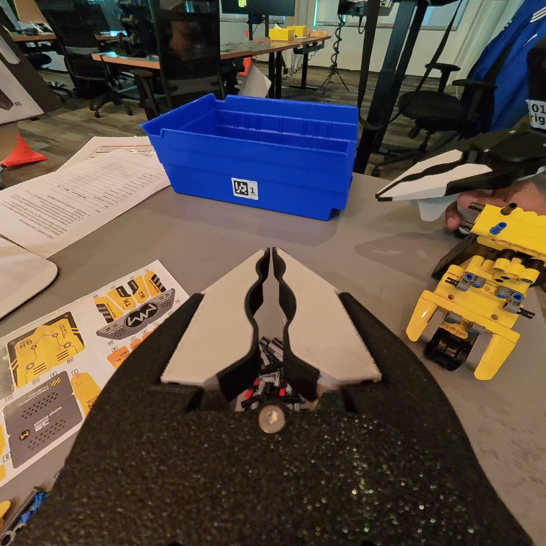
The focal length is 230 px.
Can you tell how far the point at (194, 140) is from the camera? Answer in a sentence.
The estimated depth of the point at (194, 140) from the camera is 30.2 cm.
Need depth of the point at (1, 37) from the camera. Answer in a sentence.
The distance from the camera to the point at (1, 37) is 18.9 cm.
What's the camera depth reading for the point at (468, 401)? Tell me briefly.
The point at (468, 401) sits 18.6 cm from the camera.
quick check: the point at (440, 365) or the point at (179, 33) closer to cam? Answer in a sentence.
From the camera's viewpoint, the closer of the point at (440, 365) and the point at (179, 33) is the point at (440, 365).
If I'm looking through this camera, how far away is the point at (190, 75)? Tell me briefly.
The point at (190, 75) sits 159.9 cm from the camera.
